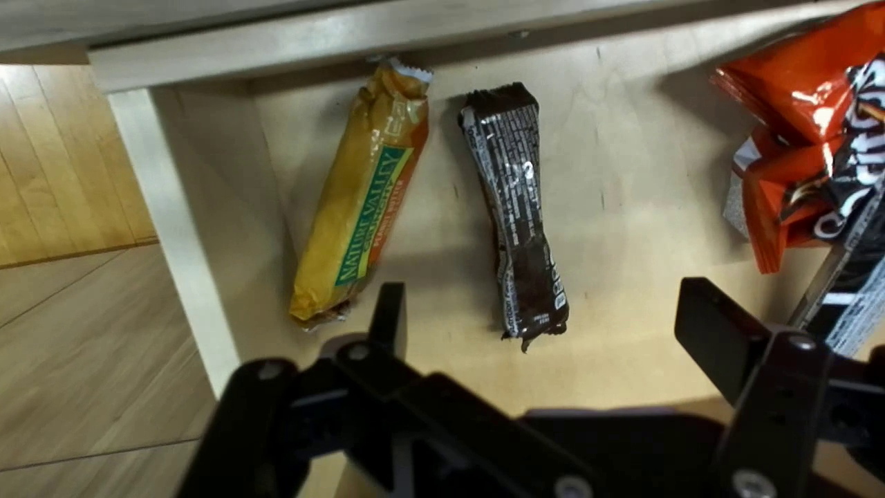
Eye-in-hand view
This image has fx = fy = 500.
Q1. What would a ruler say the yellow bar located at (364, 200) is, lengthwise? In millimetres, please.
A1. Maybe 125 mm.

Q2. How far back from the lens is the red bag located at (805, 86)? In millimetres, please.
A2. Somewhere near 194 mm.

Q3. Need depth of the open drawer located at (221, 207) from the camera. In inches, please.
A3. Roughly 7.2 in from the viewpoint.

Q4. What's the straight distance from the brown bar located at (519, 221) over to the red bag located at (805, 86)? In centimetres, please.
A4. Around 12.1 cm.

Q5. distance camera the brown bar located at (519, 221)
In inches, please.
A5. 7.9 in from the camera.

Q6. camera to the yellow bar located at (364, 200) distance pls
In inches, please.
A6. 8.4 in from the camera.

